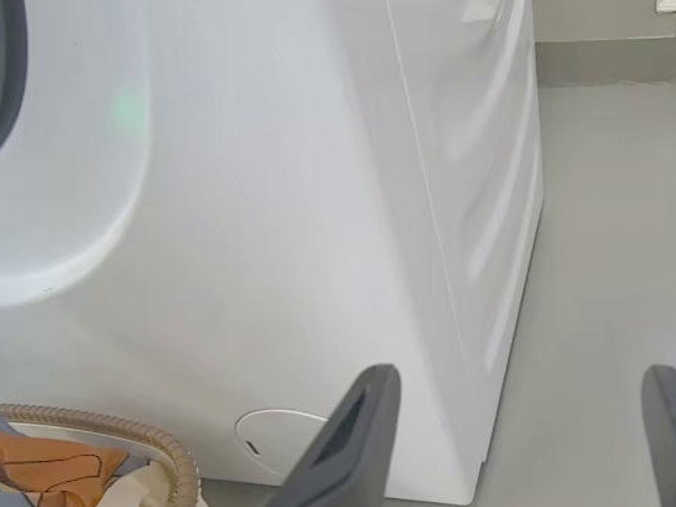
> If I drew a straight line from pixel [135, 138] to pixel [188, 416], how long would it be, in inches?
8.5 in
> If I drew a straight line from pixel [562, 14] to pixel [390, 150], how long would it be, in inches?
30.8 in
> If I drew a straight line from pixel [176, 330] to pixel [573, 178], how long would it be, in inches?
19.9 in
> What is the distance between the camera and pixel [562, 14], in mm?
894 mm
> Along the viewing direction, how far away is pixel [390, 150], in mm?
254 mm
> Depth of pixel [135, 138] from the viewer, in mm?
289 mm
